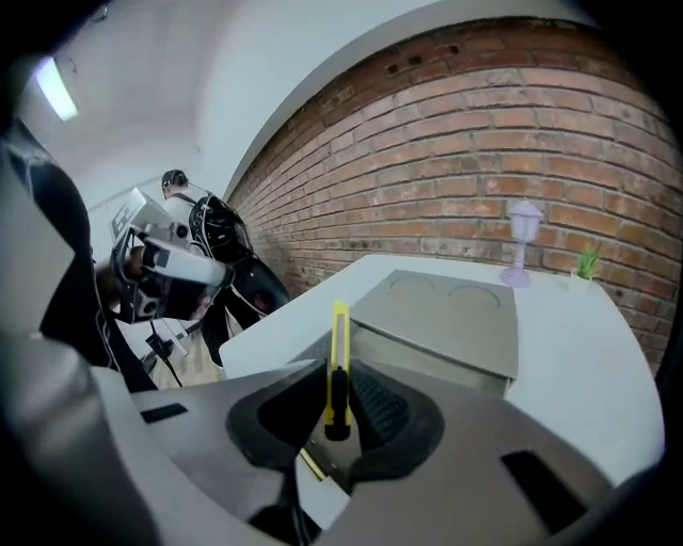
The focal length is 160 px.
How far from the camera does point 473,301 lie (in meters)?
0.20

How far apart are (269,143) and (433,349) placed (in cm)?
114.9

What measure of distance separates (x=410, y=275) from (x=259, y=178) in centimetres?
117.7

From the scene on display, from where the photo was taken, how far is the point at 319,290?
45.1 centimetres

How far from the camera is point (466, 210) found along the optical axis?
353 millimetres

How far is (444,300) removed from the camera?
0.23 metres

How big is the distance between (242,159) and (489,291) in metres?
1.23

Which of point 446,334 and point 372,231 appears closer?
point 446,334

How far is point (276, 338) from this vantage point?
0.987 feet

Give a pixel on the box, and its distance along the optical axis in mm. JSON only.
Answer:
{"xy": [447, 320], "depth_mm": 190}

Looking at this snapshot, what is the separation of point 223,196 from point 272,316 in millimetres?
1605

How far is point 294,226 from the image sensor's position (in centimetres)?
93.1

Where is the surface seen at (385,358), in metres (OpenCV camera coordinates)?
(0.061, 0.118, 0.208)

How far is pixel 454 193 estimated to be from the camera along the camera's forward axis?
0.36 m

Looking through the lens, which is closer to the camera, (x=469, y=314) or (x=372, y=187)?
(x=469, y=314)

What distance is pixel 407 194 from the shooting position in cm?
44.7

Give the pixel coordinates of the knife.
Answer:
(338, 356)

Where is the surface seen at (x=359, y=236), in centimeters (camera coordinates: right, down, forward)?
(6.9, -15.9, 64.7)

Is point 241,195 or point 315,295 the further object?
point 241,195
